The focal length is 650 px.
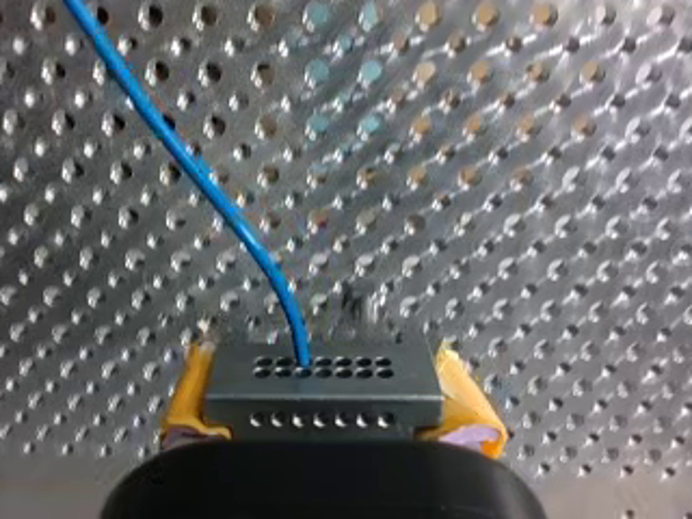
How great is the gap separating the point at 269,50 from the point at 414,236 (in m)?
0.094

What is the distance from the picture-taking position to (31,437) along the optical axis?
1.067 feet

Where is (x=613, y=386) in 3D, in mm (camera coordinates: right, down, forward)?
(121, 58, 303)

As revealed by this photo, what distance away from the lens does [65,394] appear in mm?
312

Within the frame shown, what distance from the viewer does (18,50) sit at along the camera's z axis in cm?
24.3

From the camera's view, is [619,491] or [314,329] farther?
[619,491]

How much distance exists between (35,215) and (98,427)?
0.114 meters

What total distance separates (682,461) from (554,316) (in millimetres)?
106

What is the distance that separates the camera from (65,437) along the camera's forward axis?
325 millimetres

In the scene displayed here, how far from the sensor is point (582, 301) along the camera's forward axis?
0.934 feet

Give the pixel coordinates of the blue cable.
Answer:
[197, 174]

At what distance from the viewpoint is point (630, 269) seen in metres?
0.277

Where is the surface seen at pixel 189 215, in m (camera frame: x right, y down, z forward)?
(-0.066, -0.019, 0.271)

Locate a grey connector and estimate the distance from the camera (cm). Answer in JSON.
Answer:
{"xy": [327, 403], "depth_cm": 11.0}

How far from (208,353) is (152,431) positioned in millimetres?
218

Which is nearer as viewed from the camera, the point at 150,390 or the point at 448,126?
the point at 448,126

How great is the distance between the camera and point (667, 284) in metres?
0.280

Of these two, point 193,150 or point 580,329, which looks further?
point 580,329

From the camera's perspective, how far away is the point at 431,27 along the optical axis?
23.8 cm
